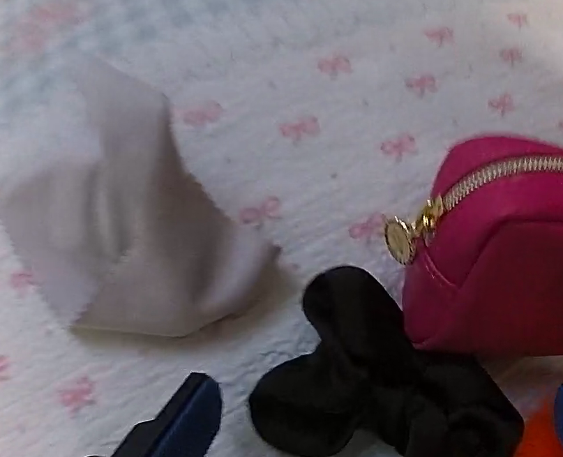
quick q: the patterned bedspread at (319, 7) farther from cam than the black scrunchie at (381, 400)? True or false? true
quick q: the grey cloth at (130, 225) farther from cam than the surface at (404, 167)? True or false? false
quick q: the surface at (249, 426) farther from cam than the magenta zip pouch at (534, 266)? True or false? true
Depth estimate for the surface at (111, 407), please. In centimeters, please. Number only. 13.9
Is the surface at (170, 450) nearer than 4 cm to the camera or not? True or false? false
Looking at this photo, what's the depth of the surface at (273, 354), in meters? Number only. 0.147
